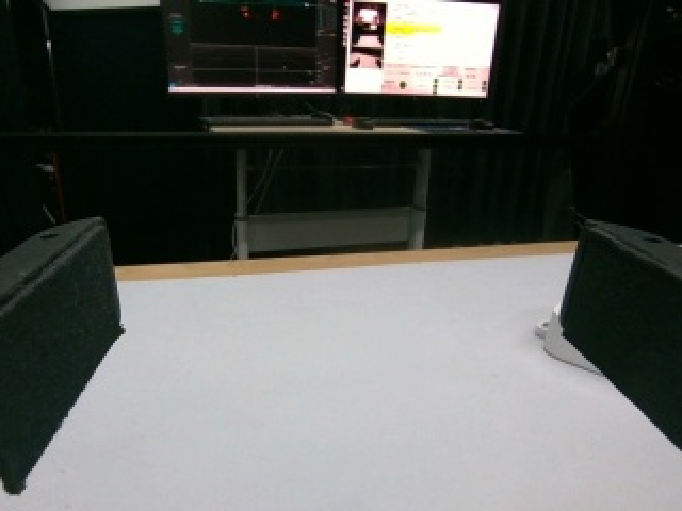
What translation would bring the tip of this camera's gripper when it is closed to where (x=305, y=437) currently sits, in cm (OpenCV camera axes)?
(-2.0, 9.7, 13.8)

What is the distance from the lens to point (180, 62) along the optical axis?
1.564 m

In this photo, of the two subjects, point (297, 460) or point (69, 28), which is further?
point (69, 28)

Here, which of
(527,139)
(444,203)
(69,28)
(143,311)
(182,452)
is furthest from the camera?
(444,203)

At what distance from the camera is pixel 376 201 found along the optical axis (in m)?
2.362

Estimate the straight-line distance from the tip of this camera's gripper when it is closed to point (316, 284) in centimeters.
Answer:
35.0

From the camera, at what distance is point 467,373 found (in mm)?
321

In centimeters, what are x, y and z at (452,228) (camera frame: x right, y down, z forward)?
(60.9, -14.6, 259.7)

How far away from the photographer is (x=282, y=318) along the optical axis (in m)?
0.385

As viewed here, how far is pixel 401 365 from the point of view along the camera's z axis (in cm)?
32.6

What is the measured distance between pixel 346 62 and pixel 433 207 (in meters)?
1.021

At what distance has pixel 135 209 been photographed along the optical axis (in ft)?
6.490

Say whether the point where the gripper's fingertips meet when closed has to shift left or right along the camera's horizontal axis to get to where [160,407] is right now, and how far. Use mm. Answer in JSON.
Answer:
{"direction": "left", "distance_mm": 107}

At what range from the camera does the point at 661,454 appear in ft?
0.841

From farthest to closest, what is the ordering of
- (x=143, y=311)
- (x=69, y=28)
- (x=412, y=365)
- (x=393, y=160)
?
(x=393, y=160) → (x=69, y=28) → (x=143, y=311) → (x=412, y=365)

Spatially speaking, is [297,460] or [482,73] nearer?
[297,460]

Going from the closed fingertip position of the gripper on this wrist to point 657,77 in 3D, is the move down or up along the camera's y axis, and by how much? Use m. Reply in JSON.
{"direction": "up", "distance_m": 0.437}

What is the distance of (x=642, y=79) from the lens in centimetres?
117.3

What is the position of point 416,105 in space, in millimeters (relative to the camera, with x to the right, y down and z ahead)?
(324, -651, 2033)

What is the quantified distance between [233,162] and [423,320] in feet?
5.670

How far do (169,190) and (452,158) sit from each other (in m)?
1.439

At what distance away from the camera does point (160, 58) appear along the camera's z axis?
181.8 cm

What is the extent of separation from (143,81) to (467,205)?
1.714 metres

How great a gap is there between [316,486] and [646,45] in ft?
4.369

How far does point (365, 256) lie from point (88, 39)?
5.934 ft

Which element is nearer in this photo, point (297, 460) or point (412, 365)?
point (297, 460)

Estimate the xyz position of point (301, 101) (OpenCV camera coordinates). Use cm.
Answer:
(-15.7, -60.8, 181.4)
